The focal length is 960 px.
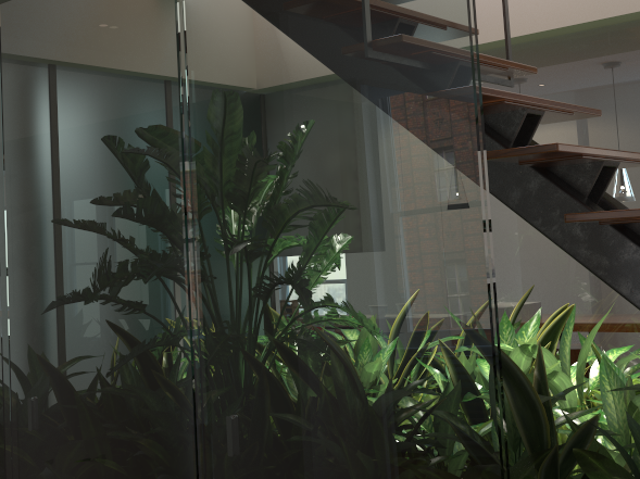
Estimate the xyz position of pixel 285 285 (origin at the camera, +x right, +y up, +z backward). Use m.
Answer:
(-0.09, -0.11, -2.44)

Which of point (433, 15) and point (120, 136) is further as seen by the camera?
point (120, 136)

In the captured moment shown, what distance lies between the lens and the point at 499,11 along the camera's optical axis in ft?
15.1

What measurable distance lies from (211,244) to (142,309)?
34cm

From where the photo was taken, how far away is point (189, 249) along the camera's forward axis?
2.65m

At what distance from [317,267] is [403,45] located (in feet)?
1.90

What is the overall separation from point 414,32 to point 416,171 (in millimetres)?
317

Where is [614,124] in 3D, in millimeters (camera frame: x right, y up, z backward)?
(1348, 529, -4438)

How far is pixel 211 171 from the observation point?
2.59 meters

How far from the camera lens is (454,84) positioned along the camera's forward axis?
2118 millimetres

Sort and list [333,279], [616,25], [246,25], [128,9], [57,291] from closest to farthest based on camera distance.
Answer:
[333,279] → [246,25] → [128,9] → [57,291] → [616,25]

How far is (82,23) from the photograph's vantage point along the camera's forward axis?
115 inches

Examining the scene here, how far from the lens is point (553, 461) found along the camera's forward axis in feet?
7.85

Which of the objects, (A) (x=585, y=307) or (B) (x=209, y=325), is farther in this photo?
(A) (x=585, y=307)

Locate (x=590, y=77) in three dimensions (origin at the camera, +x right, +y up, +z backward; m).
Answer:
(1.26, 0.76, -4.50)

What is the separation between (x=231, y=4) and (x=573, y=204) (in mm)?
1032

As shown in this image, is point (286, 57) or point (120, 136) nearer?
point (286, 57)

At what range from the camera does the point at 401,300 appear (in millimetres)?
2220

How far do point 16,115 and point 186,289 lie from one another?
976 millimetres

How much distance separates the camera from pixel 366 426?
229 cm

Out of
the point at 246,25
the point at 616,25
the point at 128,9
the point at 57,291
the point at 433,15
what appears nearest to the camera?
the point at 433,15

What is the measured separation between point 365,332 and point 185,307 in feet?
2.00

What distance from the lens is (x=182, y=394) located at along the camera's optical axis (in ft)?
8.79
